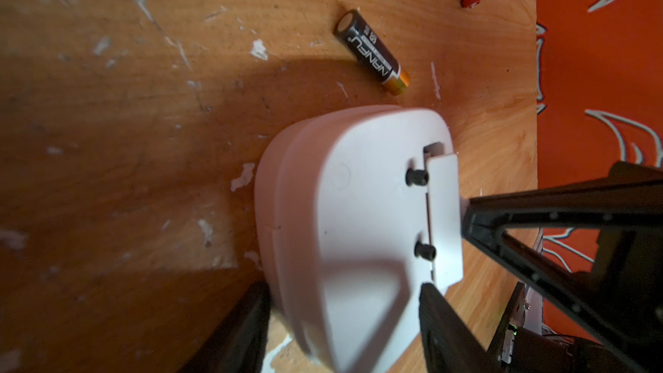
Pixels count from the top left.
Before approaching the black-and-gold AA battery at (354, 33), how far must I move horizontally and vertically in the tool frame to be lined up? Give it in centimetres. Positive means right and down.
0.4, -8.3
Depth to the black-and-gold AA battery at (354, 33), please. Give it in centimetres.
11.2
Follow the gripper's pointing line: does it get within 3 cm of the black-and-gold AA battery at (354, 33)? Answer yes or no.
no
